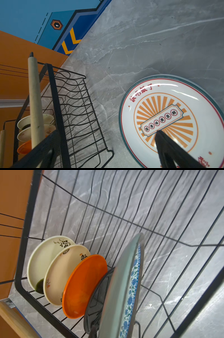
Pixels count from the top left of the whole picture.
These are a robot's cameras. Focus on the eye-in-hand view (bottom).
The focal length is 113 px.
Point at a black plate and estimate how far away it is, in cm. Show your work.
Pixel: (98, 295)
Opposite edges: (88, 333), (103, 276)
Span in the image = √((103 − 88)² + (333 − 276)²) = 59 px
Actual span ≈ 11.2 cm
Distance = focal length × actual span / span in the image = 113 × 11.2 / 59 = 21.5 cm
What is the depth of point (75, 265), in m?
0.301
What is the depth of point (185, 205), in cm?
24.4
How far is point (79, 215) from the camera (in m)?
0.350
